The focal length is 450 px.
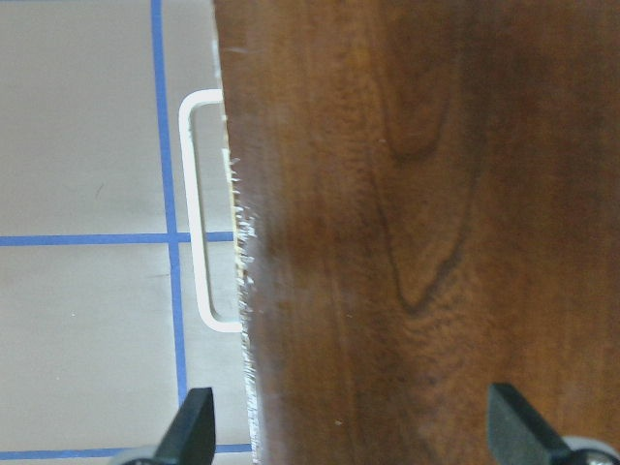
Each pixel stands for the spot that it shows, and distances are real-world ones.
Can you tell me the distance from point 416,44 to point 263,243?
5.56 inches

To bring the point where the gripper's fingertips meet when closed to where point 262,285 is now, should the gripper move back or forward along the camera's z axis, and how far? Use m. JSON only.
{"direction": "forward", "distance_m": 0.103}

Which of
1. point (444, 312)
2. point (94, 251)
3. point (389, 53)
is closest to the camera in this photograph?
point (389, 53)

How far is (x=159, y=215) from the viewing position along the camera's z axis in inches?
18.36

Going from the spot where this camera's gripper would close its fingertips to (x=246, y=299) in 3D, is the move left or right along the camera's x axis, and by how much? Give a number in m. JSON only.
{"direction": "left", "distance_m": 0.051}

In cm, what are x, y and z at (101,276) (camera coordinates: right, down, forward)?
(-22.2, 4.4, 47.3)

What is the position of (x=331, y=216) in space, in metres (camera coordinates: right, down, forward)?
(0.011, -0.010, 0.260)

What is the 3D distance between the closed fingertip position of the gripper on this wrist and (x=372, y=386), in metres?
0.12

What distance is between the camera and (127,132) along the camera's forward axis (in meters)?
0.45

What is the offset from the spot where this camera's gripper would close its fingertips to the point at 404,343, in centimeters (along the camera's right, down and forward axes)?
(4.3, 0.9, 11.3)

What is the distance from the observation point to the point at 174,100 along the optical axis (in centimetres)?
45.2

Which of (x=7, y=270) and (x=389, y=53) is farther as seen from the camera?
(x=7, y=270)

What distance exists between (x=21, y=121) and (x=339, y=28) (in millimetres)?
367

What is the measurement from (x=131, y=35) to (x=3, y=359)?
368 mm

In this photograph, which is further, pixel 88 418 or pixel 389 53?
pixel 88 418

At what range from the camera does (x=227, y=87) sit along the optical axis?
0.25 m

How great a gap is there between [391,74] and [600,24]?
12.2 cm

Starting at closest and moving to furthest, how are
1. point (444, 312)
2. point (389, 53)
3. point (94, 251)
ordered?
point (389, 53), point (444, 312), point (94, 251)

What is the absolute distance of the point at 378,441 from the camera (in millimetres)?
281

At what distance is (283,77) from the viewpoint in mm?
248

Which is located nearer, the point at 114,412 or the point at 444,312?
the point at 444,312

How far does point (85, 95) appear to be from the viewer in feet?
1.47

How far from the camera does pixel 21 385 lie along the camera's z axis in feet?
1.59

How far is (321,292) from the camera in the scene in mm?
266

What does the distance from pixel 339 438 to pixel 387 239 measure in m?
0.13

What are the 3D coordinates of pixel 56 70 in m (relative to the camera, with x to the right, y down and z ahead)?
(-0.253, -0.162, 0.443)

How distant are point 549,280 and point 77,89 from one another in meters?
0.45
